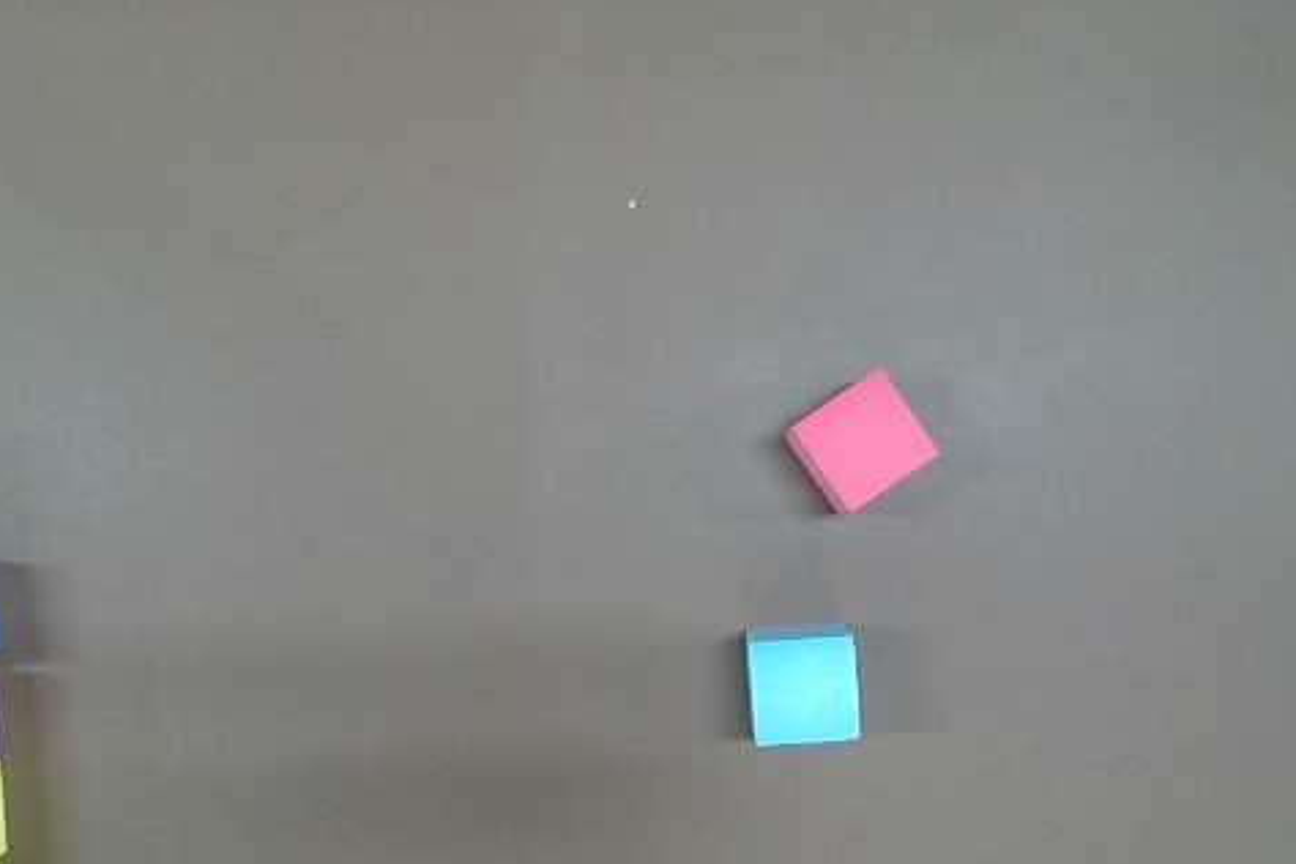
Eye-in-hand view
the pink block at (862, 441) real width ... 65mm
